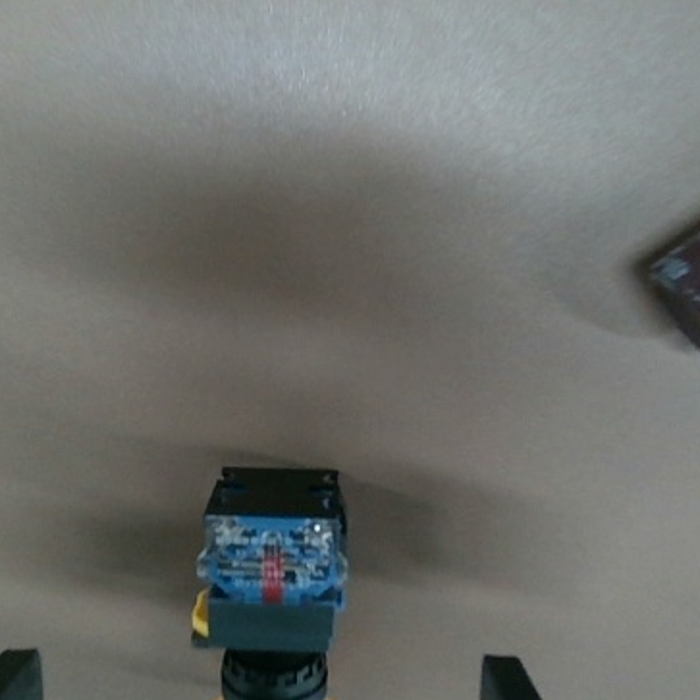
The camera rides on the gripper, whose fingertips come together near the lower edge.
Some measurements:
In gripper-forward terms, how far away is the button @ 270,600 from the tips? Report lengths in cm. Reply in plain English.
The button @ 270,600 lies ahead of the gripper tips, along the gripper axis, by 2.3 cm.
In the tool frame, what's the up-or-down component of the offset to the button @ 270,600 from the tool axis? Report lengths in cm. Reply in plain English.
The tool-frame vertical offset from the gripper line to the button @ 270,600 comes out to 0.7 cm up.
